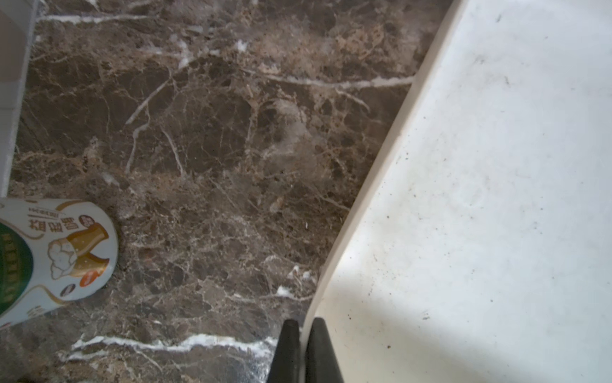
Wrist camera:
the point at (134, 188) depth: 17.3cm
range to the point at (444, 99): 15.4cm
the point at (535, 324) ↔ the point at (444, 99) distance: 13.8cm
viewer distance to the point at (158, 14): 17.8cm
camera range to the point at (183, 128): 17.1cm
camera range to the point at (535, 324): 14.2cm
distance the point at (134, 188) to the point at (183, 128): 5.5cm
